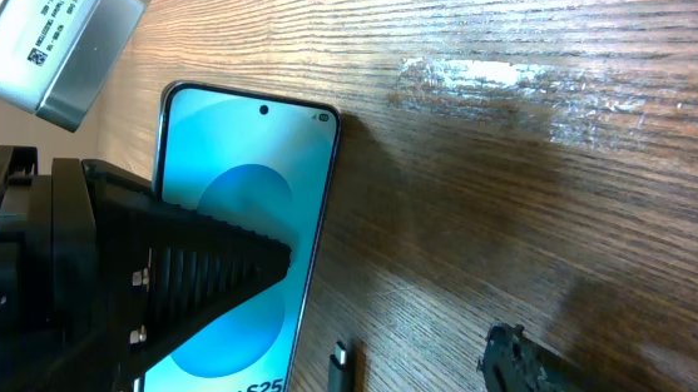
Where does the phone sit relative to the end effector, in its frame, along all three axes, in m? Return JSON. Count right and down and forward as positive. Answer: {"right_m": -0.020, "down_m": -0.029, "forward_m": 0.063}
